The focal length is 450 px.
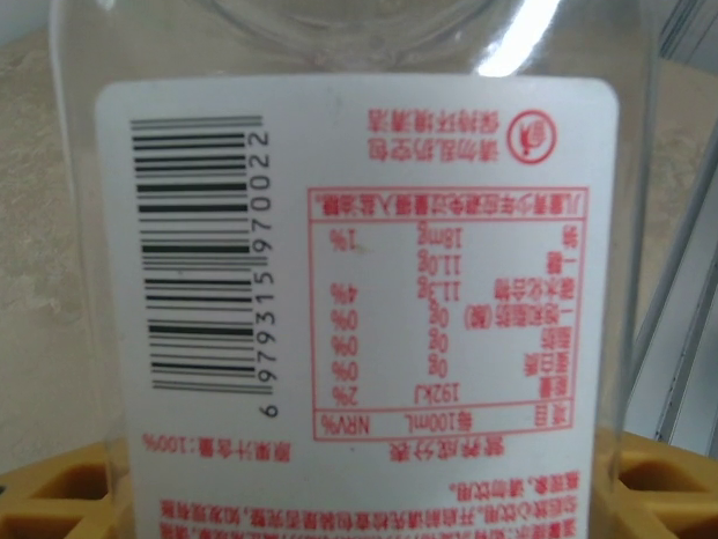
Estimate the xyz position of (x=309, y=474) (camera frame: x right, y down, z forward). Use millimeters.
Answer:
(-5, 22, 47)

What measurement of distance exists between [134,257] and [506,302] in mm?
40

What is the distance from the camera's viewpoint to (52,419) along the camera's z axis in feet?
0.895

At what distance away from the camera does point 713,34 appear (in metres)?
0.533

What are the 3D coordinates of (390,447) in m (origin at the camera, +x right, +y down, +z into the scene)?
(0.003, 0.018, 0.046)

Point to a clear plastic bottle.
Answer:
[363,282]

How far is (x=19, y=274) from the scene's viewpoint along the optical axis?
332mm

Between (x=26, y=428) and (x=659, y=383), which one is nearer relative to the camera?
(x=26, y=428)

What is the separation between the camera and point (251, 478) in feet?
0.155

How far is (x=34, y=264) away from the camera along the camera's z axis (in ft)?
1.108

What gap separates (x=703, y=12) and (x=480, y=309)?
0.694 metres

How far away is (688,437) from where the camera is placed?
0.906 ft

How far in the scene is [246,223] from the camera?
45mm

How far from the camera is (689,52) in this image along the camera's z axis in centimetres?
55.8

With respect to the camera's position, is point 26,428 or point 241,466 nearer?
point 241,466

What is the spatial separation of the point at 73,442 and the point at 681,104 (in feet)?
2.032

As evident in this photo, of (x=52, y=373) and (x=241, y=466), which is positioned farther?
(x=52, y=373)
